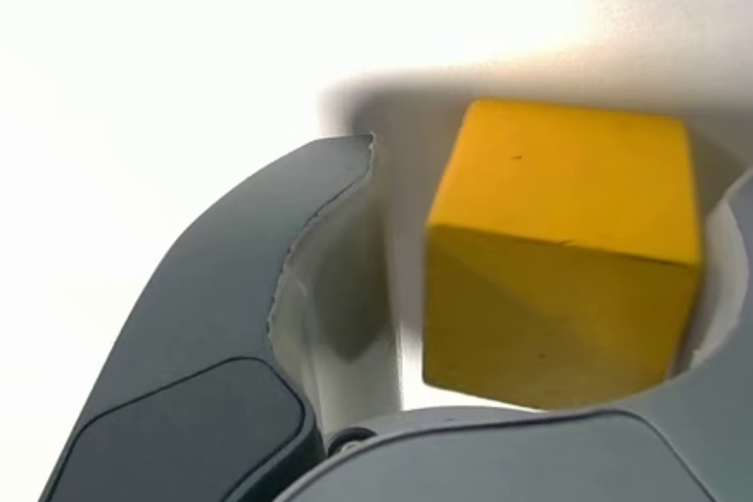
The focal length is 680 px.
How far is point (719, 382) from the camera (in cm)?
6.3
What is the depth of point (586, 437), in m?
0.059
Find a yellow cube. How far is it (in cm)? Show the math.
Pixel: (565, 242)
Opposite edges: (427, 244), (700, 271)
Apparent size = √((700 − 427)² + (271 − 244)²) = 274 px
Real size ≈ 3.8 cm
Depth = focal length × real size / apparent size = 680 × 3.8 / 274 = 9.4 cm
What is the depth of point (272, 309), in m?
0.081
